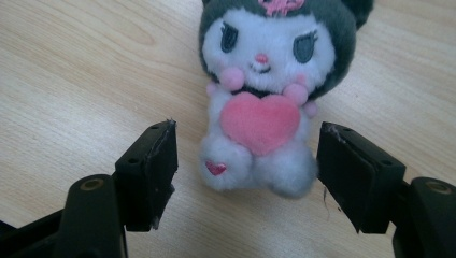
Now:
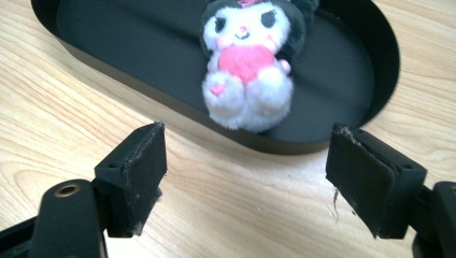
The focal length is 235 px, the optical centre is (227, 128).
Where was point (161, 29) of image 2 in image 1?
out of view
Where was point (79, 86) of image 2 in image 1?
out of view
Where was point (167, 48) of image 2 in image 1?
out of view
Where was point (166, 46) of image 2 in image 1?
out of view
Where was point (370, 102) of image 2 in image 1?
out of view
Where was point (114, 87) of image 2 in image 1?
out of view
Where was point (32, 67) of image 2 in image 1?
out of view
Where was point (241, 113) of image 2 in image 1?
moved
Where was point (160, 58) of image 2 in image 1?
out of view
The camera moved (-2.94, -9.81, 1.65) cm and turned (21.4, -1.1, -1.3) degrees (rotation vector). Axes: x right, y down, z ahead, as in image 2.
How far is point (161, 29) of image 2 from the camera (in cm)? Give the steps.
Same point in image 1: out of view, so can't triangulate
Depth by eye ~ 20.3 cm
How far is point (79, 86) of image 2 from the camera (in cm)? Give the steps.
Same point in image 1: out of view, so can't triangulate
Depth by eye ~ 18.7 cm
